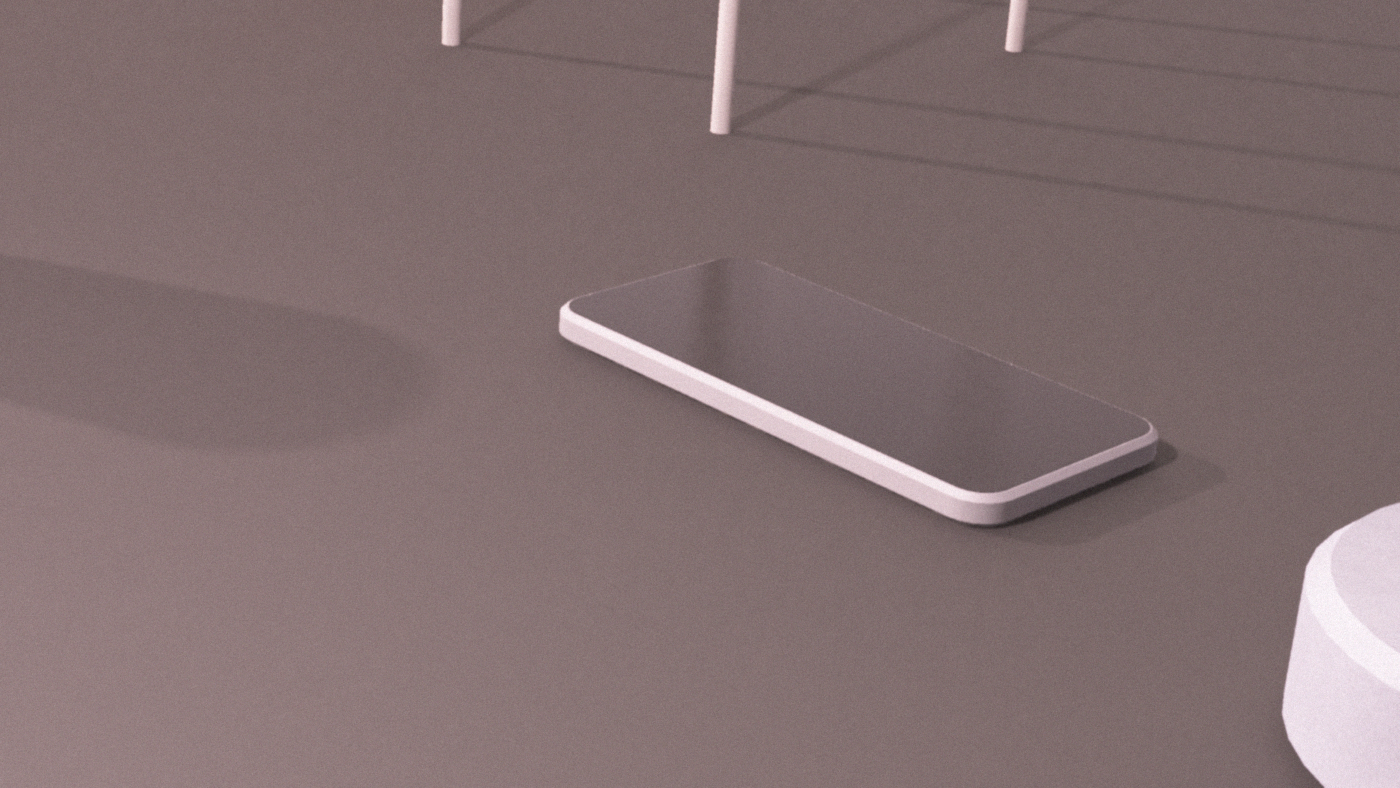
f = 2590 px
Question: Depth of the phone at (862, 389) from the viewer in cm? Roughly is fine.
Answer: 61 centimeters

Question: If I'm looking through this camera, how far away is point (378, 679) in cm? Roughly is fine.
Answer: 49 centimeters

Question: How much distance separates the camera from point (949, 502) in cm? Roughly is fine.
Answer: 57 centimeters

Question: How far from the camera would you say point (25, 533) is in cm? Roughly is fine.
Answer: 53 centimeters

Question: which one is more distant point (1315, 575) or point (914, 319)
Answer: point (914, 319)

Question: Could you tell me how far apart the phone at (862, 389) and point (1349, 599) really are in cm? Roughly is fine.
Answer: 17 centimeters

